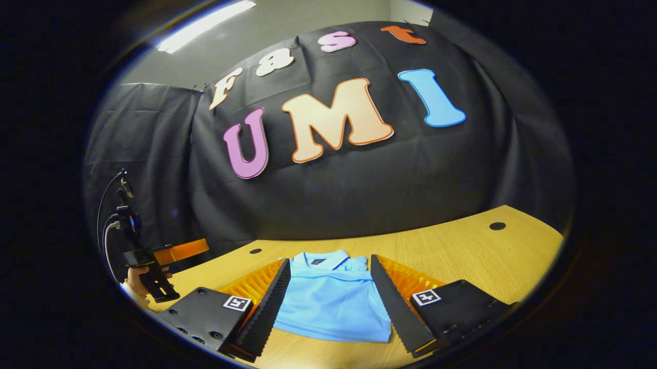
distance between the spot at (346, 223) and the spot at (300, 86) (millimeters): 634
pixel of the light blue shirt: (334, 302)
